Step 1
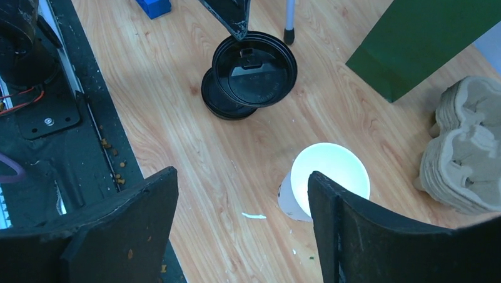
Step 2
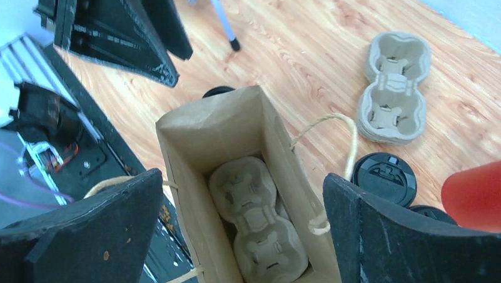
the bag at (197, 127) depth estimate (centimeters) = 28
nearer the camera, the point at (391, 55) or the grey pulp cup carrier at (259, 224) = grey pulp cup carrier at (259, 224)
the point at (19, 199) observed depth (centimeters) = 52
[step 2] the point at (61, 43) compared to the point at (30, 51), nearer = point at (61, 43)
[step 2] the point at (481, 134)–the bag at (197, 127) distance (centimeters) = 54
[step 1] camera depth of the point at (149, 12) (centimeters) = 44
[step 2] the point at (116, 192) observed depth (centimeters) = 10
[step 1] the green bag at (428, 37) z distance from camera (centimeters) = 35
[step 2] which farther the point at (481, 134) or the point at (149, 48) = point at (481, 134)
